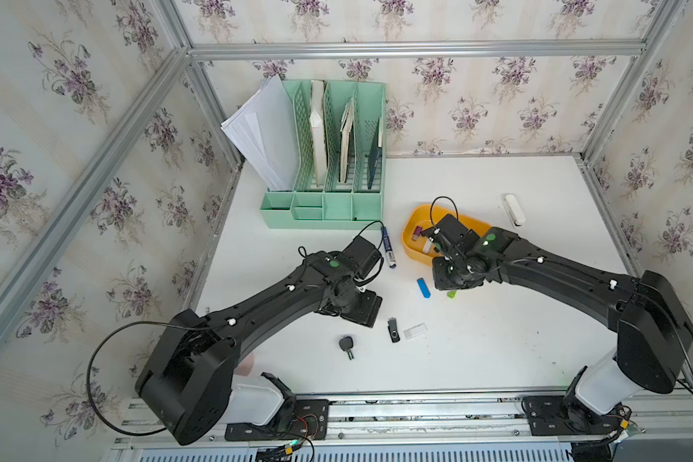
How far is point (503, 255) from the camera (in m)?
0.574
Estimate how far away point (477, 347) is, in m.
0.847
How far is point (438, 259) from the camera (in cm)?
76.3
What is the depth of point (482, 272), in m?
0.591
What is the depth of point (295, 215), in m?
1.029
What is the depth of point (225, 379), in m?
0.444
